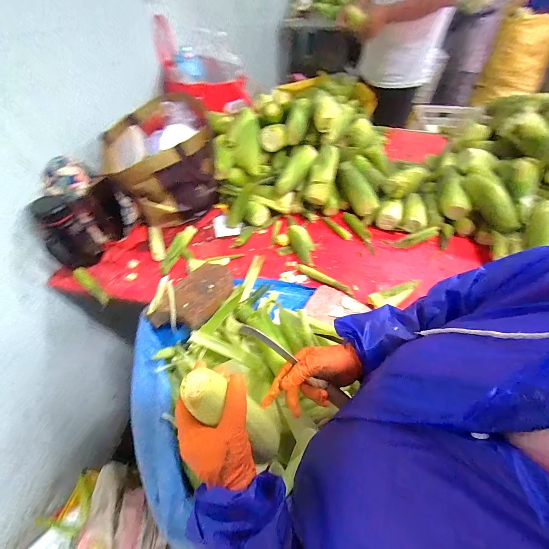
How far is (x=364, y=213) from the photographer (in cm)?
87.1

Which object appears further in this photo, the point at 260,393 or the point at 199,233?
the point at 199,233

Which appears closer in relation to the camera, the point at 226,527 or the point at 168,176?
the point at 226,527

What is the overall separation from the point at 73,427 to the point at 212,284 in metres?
0.716

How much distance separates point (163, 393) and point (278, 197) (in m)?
0.628

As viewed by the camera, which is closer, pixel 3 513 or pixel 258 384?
pixel 258 384

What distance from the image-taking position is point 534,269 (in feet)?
0.789

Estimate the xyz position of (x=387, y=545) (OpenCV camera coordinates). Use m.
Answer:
(0.073, 0.175, 0.171)

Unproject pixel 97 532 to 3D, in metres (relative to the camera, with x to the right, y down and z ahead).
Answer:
(-0.433, 0.632, 0.661)

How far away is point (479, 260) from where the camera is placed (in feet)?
2.486

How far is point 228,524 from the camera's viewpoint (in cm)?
25.0

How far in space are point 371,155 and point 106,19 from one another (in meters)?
0.974

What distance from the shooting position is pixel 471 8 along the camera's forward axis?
1443 mm

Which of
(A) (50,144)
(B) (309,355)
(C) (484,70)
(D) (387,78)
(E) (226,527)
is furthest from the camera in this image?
(C) (484,70)

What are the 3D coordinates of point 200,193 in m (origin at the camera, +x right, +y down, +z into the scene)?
(-0.222, -0.243, 0.817)

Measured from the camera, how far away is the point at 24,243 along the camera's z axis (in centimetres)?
68.3

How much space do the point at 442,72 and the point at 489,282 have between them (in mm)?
2262

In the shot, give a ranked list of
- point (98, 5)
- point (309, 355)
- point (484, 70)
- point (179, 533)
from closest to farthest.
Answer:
point (309, 355)
point (179, 533)
point (98, 5)
point (484, 70)

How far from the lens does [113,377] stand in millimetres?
964

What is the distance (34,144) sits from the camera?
65.2cm

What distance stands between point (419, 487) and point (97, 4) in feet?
4.472

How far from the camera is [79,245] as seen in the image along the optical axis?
2.481 feet

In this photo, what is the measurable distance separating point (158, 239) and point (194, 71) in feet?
2.296
